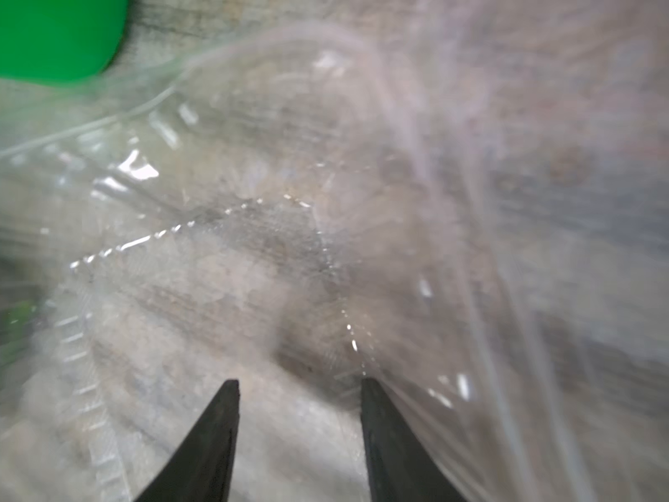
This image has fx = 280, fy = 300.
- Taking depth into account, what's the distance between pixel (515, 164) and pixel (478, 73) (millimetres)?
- Looks like 28mm.
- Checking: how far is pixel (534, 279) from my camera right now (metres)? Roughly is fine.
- Looks like 0.09m.
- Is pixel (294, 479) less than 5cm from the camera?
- no
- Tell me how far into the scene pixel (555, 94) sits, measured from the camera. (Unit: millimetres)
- That's 86mm.
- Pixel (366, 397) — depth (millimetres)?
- Maybe 93mm.
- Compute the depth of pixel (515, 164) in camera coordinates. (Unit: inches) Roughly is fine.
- 3in, roughly.
